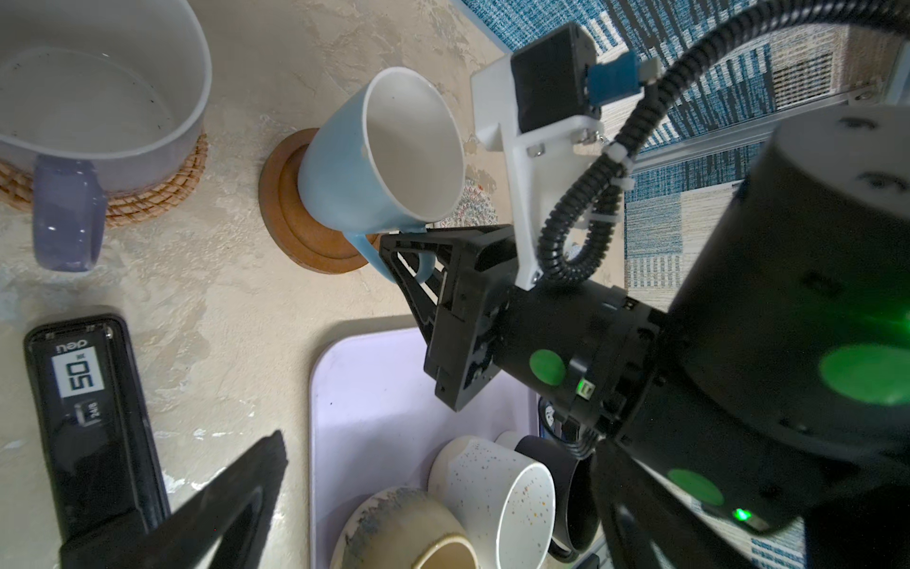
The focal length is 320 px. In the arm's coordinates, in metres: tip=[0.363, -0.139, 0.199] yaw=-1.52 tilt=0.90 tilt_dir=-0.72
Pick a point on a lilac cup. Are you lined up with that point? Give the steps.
Lilac cup: at (98, 103)
Where the gripper would land if lowered vertically: (265, 377)
Offset right in the picture ≈ -0.097 m
Offset up in the picture ≈ 0.152 m
Picture right, in the arm's axes = (cos(yaw), sin(yaw)) = (cos(-1.52), sin(-1.52)) = (0.051, -0.999)
Picture up, in the arm's axes = (-sin(yaw), cos(yaw)) = (0.999, 0.051)
Move = offset right * picture right + offset up * picture up = -0.097 * (0.051, -0.999) + 0.152 * (0.999, 0.051) = (0.147, 0.105) m
Target = tip + move = (0.363, -0.139) + (0.147, 0.105) = (0.510, -0.034) m
Length of the move = sqrt(0.147^2 + 0.105^2) = 0.181 m
Lined up (within 0.02 m)? 0.181 >= 0.02, so no
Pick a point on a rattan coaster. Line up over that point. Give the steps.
Rattan coaster: at (158, 196)
Where the gripper would land if lowered vertically: (265, 377)
Offset right in the picture ≈ -0.068 m
Offset up in the picture ≈ 0.108 m
Picture right, in the arm's axes = (cos(yaw), sin(yaw)) = (cos(-1.52), sin(-1.52)) = (0.051, -0.999)
Picture up, in the arm's axes = (-sin(yaw), cos(yaw)) = (0.999, 0.051)
Move = offset right * picture right + offset up * picture up = -0.068 * (0.051, -0.999) + 0.108 * (0.999, 0.051) = (0.104, 0.073) m
Target = tip + move = (0.363, -0.139) + (0.104, 0.073) = (0.467, -0.066) m
Length of the move = sqrt(0.104^2 + 0.073^2) = 0.127 m
Lined up to begin with (within 0.02 m)? 0.127 >= 0.02, so no
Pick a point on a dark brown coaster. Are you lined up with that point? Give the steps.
Dark brown coaster: at (291, 221)
Where the gripper would land if lowered vertically: (265, 377)
Offset right in the picture ≈ 0.007 m
Offset up in the picture ≈ 0.107 m
Picture right, in the arm's axes = (cos(yaw), sin(yaw)) = (cos(-1.52), sin(-1.52)) = (0.051, -0.999)
Picture up, in the arm's axes = (-sin(yaw), cos(yaw)) = (0.999, 0.051)
Move = offset right * picture right + offset up * picture up = 0.007 * (0.051, -0.999) + 0.107 * (0.999, 0.051) = (0.107, -0.002) m
Target = tip + move = (0.363, -0.139) + (0.107, -0.002) = (0.470, -0.141) m
Length of the move = sqrt(0.107^2 + (-0.002)^2) = 0.107 m
Lined up (within 0.02 m)? 0.107 >= 0.02, so no
